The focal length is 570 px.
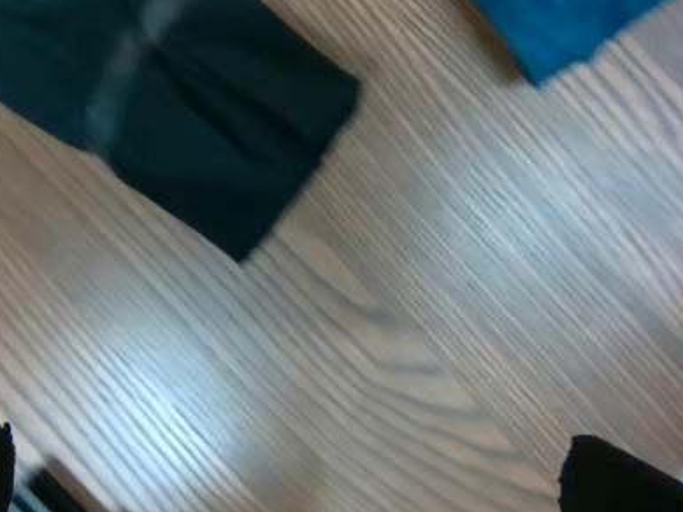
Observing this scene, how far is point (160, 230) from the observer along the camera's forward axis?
0.950ft

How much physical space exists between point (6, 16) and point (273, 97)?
0.422ft

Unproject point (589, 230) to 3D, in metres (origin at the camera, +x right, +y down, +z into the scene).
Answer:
(0.114, -0.012, 0.277)

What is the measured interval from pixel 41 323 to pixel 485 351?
0.779ft

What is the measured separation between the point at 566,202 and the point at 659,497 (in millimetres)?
216

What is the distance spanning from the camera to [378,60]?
271 millimetres

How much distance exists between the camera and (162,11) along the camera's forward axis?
24.4 cm

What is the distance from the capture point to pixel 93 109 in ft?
0.834

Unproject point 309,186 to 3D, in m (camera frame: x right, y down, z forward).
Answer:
(-0.016, -0.034, 0.282)

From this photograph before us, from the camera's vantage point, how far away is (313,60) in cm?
26.0

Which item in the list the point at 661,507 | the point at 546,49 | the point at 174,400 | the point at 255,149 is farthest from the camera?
the point at 174,400

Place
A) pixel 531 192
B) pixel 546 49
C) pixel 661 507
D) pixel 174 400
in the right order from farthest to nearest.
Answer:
pixel 174 400
pixel 531 192
pixel 546 49
pixel 661 507

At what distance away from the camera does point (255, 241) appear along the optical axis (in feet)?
0.897

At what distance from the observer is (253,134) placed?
25.4cm

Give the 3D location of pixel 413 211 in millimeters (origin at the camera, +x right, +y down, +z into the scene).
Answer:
(34, -22, 281)

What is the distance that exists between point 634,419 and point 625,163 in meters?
0.123

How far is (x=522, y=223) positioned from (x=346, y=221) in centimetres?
8.3

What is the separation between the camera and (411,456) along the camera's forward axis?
29.9 cm

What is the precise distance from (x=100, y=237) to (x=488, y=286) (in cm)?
20.0

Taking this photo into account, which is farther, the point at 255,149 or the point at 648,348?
the point at 648,348

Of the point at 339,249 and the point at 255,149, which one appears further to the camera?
the point at 339,249

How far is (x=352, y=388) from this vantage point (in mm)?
296

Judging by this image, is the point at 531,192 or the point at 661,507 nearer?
the point at 661,507
